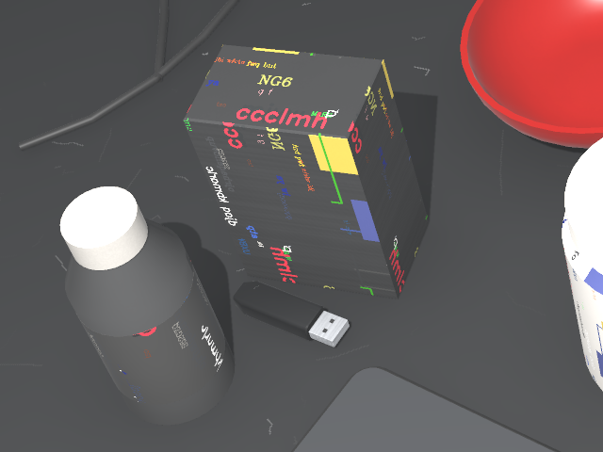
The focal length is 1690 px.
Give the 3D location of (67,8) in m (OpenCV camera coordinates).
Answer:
(-0.121, -0.112, 0.876)

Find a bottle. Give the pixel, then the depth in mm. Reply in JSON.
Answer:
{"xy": [144, 309], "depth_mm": 633}

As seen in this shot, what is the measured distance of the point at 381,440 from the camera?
647mm

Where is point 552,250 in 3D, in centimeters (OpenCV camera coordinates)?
(10.4, 1.0, 69.8)

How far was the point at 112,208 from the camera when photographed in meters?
0.627

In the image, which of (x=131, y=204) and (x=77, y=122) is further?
(x=77, y=122)

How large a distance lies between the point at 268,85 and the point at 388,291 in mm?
104

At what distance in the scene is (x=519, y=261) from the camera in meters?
0.698

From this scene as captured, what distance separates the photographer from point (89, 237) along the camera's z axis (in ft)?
2.035

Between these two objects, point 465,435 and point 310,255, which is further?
point 310,255

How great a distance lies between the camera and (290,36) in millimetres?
821

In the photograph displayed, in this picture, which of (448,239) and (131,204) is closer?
(131,204)

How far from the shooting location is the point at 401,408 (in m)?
0.655

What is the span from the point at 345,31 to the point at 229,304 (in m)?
0.166

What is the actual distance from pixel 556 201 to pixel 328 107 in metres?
0.128

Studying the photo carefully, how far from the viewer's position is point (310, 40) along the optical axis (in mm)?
816

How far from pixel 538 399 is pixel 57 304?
221mm

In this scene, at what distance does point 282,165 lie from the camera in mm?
655
